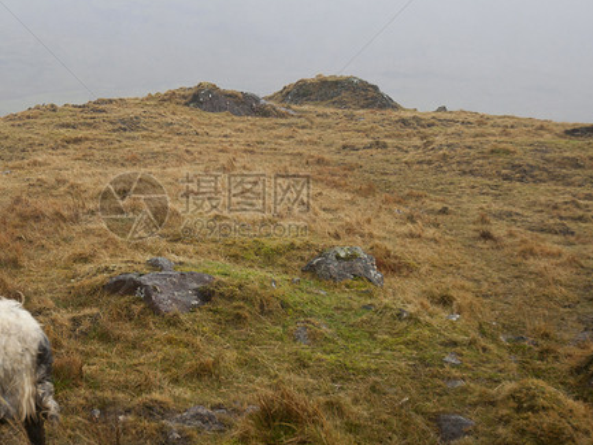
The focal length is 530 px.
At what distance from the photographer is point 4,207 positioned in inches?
561

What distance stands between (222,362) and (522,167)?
879 inches

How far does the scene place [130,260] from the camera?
10676 millimetres

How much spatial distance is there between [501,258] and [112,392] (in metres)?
11.4

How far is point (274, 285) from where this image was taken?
1057 cm

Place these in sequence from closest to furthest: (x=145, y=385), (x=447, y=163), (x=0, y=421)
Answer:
(x=0, y=421) < (x=145, y=385) < (x=447, y=163)

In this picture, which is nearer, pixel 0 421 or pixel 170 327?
pixel 0 421

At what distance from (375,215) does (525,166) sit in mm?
11977

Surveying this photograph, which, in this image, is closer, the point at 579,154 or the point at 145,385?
the point at 145,385

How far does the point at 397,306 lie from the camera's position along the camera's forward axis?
10.5m

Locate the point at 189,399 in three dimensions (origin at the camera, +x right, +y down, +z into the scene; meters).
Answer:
(-1.45, 2.37, 7.07)

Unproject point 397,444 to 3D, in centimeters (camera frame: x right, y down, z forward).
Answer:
(117, 268, 685)

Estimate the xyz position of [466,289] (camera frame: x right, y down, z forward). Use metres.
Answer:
(3.55, 1.44, 12.39)

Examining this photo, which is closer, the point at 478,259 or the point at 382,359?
the point at 382,359

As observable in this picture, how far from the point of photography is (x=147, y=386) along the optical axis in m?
7.19

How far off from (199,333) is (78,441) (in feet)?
10.0

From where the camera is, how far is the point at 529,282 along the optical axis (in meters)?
13.3

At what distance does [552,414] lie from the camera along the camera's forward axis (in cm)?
744

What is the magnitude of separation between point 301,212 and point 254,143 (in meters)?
14.8

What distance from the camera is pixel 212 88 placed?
42.5 metres

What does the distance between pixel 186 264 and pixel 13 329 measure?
607 cm

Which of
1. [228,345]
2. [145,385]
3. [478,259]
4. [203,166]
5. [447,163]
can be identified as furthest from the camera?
[447,163]

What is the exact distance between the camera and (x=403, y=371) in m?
8.54
